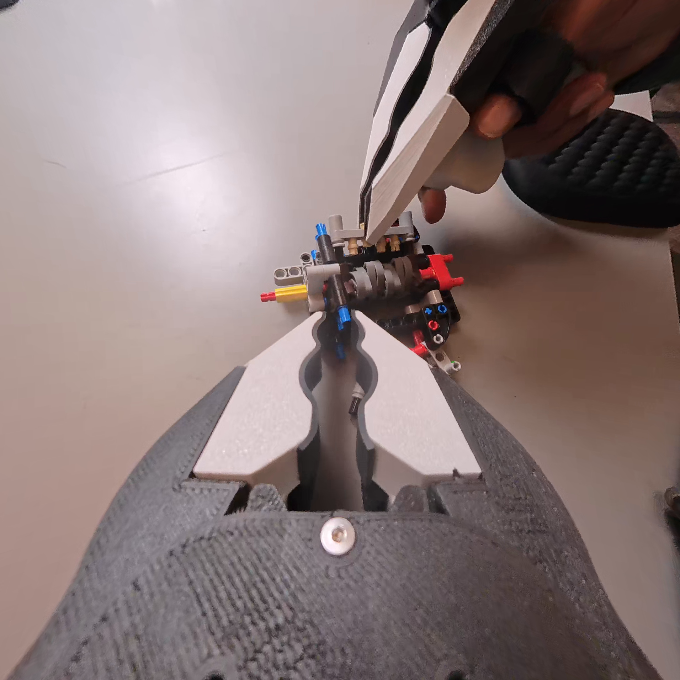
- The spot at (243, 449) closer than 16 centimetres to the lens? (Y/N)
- Y
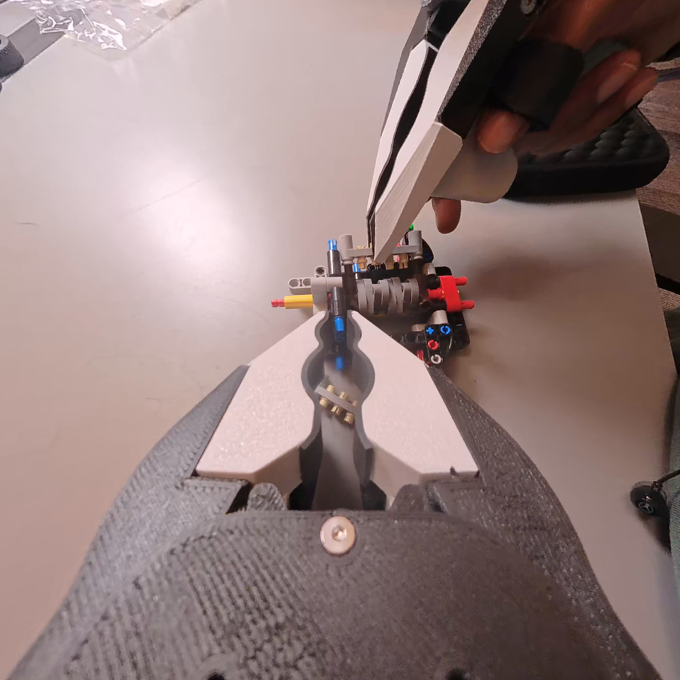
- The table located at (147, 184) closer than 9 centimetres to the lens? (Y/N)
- N
